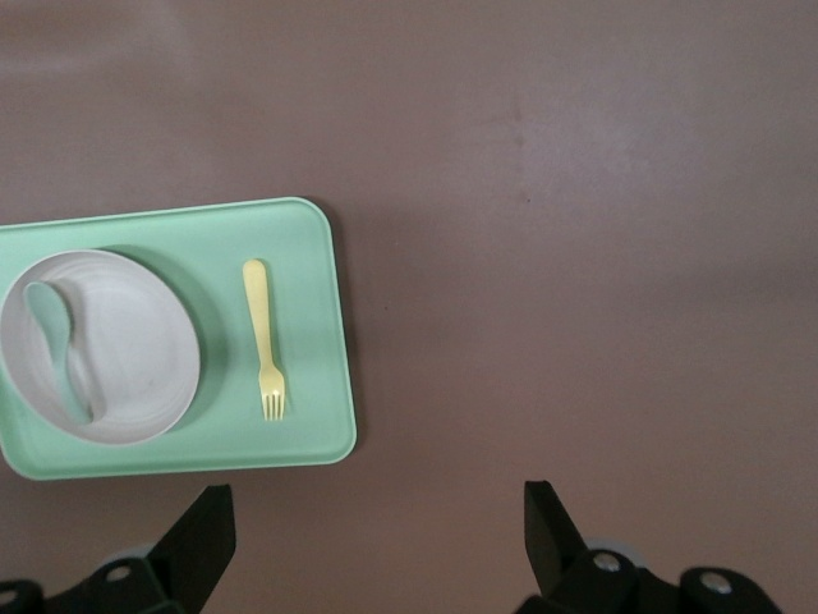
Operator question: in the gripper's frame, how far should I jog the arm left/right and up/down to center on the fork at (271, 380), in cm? It's 12.5 cm left and 4.9 cm down in the gripper's frame.
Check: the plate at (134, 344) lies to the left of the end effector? Yes.
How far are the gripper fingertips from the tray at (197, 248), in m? 0.376 m in a straight line.
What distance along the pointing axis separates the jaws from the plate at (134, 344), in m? About 0.328 m.
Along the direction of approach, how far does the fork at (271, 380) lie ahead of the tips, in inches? 12.7 in along the approach axis.
